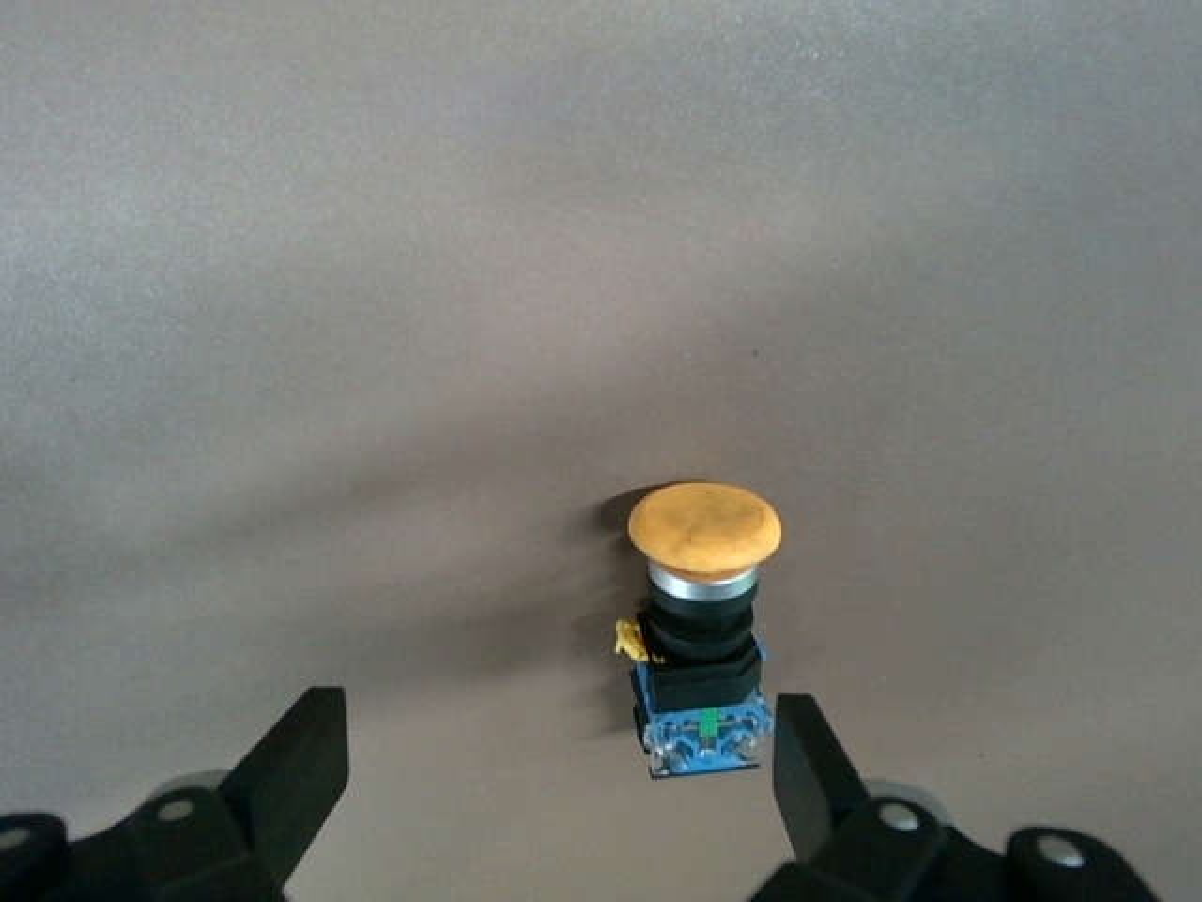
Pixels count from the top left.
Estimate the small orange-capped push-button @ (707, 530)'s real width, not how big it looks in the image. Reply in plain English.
About 37 millimeters, judging by the image.

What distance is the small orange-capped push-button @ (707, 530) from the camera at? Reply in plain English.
That's 180 millimeters.

